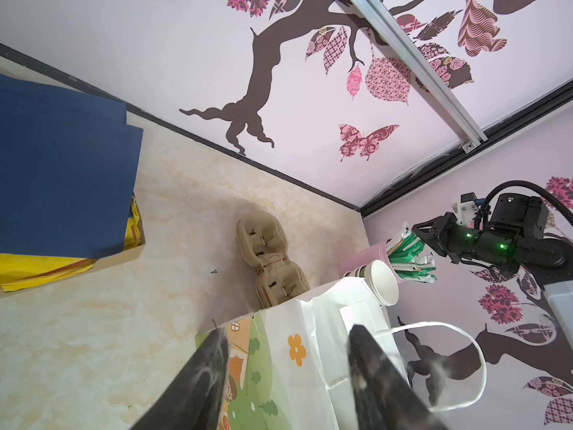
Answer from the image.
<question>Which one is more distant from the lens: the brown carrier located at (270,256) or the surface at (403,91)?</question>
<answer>surface at (403,91)</answer>
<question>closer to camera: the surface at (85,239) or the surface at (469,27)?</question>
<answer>surface at (85,239)</answer>
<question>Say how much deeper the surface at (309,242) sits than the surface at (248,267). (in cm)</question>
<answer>15.7</answer>
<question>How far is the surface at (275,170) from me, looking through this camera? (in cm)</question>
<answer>75.4</answer>
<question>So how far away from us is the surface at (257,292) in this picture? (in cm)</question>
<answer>45.2</answer>
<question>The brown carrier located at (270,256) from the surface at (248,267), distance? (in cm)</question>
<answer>6.3</answer>
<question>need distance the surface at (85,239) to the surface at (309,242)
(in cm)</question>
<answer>48.7</answer>
